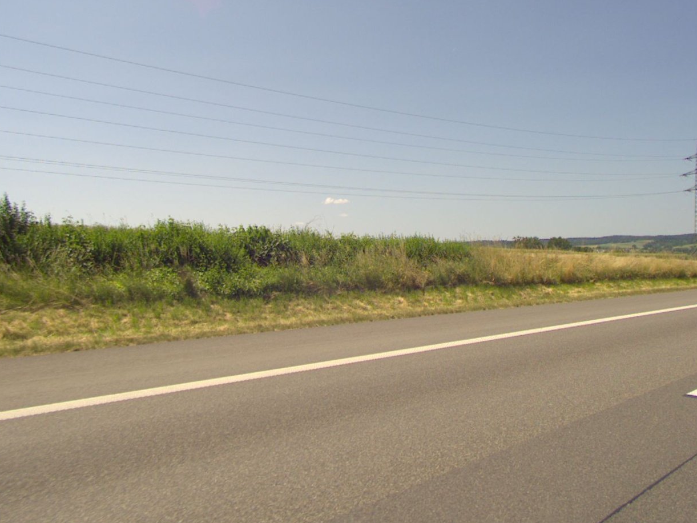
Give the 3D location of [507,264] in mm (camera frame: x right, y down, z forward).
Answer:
(6672, 116, 24155)

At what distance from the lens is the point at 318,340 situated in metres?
10.3

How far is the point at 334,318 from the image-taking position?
13.6 m

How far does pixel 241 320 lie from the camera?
45.4 ft

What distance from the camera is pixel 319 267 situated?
1797 centimetres

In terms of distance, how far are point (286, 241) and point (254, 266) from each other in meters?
1.68

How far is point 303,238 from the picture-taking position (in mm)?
19602

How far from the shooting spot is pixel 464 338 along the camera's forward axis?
424 inches

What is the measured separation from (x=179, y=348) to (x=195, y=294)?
5.18 m

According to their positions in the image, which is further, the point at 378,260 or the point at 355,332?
the point at 378,260

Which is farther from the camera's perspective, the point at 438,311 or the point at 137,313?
the point at 438,311

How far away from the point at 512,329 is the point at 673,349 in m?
3.10

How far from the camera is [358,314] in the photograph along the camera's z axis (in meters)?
14.0

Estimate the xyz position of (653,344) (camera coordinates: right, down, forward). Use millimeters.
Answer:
(5268, 1364, 10076)

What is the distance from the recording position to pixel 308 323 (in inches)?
508

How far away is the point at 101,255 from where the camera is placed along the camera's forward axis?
14.4 meters

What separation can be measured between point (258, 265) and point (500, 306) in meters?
7.55

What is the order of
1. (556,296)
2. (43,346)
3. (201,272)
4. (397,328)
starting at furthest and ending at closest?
(556,296) > (201,272) > (397,328) > (43,346)

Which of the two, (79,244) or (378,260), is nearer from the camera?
(79,244)

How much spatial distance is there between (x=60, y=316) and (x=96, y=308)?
86 cm

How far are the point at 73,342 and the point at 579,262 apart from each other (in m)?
26.3

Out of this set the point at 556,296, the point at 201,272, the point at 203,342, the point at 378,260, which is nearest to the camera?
the point at 203,342

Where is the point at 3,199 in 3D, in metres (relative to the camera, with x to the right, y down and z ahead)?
(-8.38, -1.45, 13.37)
